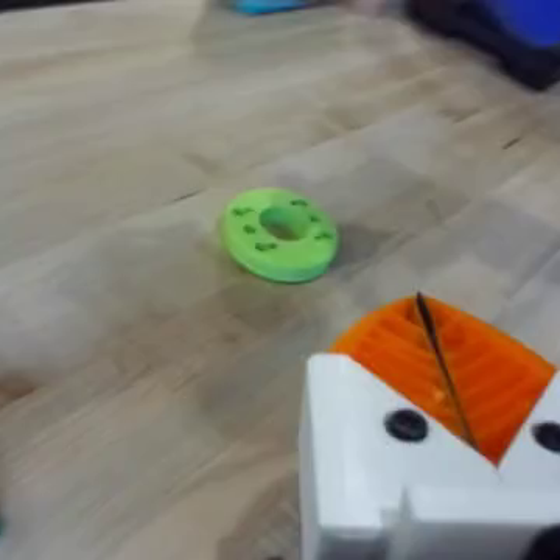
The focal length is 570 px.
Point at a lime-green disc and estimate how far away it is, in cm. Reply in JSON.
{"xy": [277, 231], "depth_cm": 44.4}
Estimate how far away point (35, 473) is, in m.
0.289
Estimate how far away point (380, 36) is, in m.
0.770
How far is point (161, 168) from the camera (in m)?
0.474
